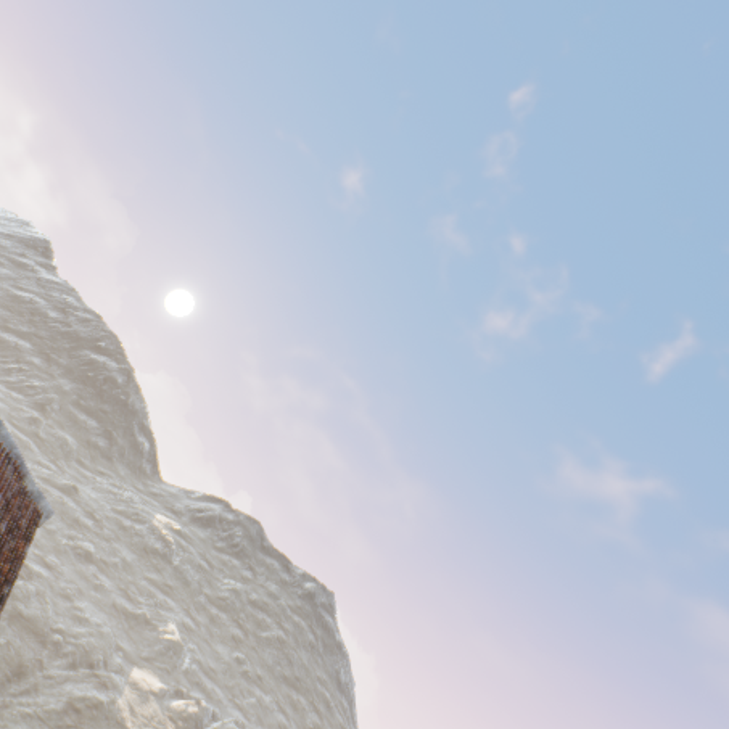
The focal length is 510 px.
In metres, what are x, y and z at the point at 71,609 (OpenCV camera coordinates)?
(-25.60, 21.00, 47.35)

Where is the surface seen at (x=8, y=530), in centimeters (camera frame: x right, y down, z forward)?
(-698, 318, 1052)

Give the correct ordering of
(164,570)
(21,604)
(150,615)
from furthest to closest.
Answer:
(164,570), (150,615), (21,604)

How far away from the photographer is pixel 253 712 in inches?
2577

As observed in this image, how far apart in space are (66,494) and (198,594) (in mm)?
24726

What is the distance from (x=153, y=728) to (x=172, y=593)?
29020mm

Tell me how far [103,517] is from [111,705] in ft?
114

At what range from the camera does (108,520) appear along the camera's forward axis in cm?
7160

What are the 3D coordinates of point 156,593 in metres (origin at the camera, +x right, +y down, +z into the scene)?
(-26.14, 28.23, 67.86)

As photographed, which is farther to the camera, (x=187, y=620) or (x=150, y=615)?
(x=187, y=620)

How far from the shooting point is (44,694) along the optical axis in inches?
1442

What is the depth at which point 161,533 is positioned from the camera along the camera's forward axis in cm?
8197

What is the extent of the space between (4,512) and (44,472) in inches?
2642

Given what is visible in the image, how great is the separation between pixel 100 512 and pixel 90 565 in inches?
592

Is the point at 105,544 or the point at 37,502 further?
the point at 105,544

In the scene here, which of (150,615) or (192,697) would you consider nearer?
(192,697)

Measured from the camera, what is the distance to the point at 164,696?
50175 millimetres

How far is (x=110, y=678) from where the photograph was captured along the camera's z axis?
4361 centimetres

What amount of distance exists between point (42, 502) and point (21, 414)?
7791cm

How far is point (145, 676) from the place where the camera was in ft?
165

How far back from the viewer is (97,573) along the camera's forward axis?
5810cm

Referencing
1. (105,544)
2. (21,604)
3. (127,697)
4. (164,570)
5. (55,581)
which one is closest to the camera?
(21,604)

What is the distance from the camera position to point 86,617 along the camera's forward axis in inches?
1903
